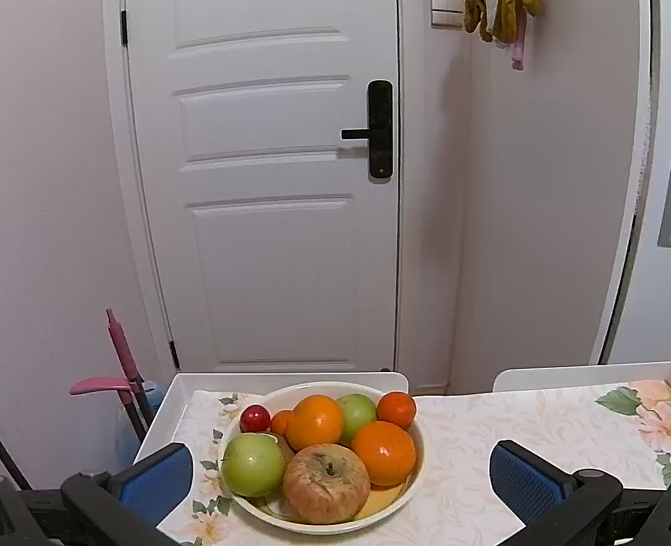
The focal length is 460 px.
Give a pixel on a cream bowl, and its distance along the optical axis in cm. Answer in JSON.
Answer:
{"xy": [413, 473], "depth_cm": 38.9}

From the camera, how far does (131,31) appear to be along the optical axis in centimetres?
111.0

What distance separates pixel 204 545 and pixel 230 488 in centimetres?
5.9

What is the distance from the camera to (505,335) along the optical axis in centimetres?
97.1

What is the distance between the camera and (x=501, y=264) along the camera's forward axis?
100.2cm

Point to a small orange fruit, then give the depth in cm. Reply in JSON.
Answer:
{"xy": [397, 408], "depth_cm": 42.2}

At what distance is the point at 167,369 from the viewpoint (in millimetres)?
1525

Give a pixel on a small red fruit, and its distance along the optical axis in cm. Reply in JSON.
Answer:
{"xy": [255, 417], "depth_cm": 42.8}

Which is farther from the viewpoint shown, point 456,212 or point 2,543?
point 456,212

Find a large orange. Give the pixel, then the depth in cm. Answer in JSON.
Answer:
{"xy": [383, 451], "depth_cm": 37.6}

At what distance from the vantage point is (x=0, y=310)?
0.72 metres

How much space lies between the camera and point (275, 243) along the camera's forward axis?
1.36 m

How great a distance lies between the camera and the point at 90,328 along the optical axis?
1.08 m

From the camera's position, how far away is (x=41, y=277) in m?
0.87

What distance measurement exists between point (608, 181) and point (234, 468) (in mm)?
559

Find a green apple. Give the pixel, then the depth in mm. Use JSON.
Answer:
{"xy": [253, 464], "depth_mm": 343}

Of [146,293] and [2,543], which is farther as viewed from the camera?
[146,293]

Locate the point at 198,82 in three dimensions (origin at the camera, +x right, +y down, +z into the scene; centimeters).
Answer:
(-37.8, -53.9, 118.0)

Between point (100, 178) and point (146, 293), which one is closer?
point (100, 178)

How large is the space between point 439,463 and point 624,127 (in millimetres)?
458

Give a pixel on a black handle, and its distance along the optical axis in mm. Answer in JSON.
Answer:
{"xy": [379, 128], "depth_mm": 1215}

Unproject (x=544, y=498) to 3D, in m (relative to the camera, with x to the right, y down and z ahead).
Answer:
(0.051, 0.053, 0.095)

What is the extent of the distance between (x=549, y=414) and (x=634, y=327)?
0.714 feet
